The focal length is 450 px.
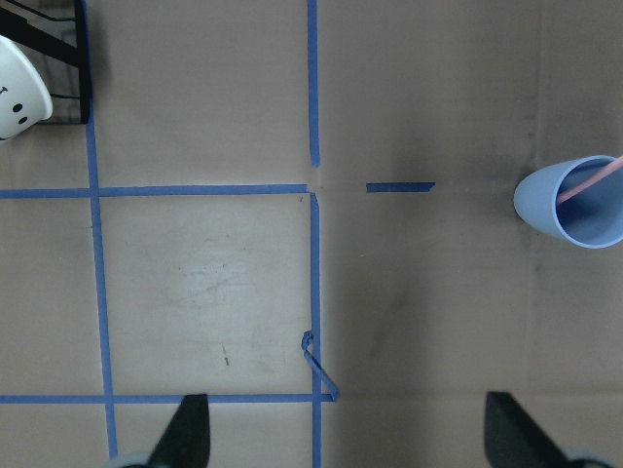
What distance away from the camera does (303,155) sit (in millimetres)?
481

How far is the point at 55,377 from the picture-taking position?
517 mm

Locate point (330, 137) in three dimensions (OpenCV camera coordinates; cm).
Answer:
(1.6, -10.1, 47.8)

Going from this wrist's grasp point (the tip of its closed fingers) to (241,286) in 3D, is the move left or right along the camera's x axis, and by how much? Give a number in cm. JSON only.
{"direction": "left", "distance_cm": 9.4}

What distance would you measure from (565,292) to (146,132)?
19.20 inches

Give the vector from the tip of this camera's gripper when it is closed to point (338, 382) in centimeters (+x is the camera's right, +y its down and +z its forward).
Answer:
(1.4, 11.2, 35.3)

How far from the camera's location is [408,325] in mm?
504

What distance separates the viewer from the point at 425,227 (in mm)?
490

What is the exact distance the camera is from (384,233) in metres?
0.491

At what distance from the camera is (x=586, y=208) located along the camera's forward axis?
0.447 metres

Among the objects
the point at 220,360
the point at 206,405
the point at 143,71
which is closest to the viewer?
the point at 206,405

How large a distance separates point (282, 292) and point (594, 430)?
394 millimetres

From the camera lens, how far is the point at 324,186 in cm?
48.5

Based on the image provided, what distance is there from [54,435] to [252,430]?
0.233 metres

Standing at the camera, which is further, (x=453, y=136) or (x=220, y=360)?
(x=220, y=360)

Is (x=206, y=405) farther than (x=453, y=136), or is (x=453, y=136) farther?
(x=453, y=136)

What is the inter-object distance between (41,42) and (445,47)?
15.23 inches

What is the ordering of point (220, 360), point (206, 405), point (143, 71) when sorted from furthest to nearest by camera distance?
point (220, 360) > point (143, 71) > point (206, 405)

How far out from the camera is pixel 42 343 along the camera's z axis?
1.678ft

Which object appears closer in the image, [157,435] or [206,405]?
[206,405]

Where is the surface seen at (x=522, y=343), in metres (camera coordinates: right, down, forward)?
(0.232, 0.124, 0.505)

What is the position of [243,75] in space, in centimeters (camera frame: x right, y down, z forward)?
(-7.5, -16.5, 47.1)

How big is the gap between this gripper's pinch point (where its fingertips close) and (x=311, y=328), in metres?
0.349

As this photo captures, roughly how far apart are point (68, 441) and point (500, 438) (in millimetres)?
554

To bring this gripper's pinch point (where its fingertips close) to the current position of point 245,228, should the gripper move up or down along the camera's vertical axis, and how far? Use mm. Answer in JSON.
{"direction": "up", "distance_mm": 64}

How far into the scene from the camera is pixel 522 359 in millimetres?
507

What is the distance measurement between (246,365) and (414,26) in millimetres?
407
